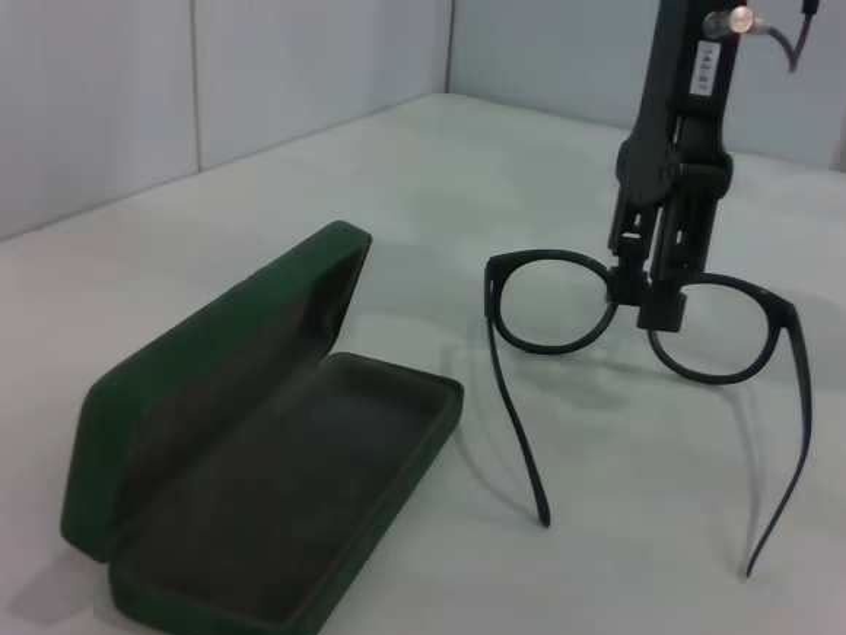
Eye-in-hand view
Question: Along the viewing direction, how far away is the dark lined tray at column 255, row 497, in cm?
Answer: 31.7 cm

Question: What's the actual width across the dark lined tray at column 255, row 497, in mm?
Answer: 99 mm

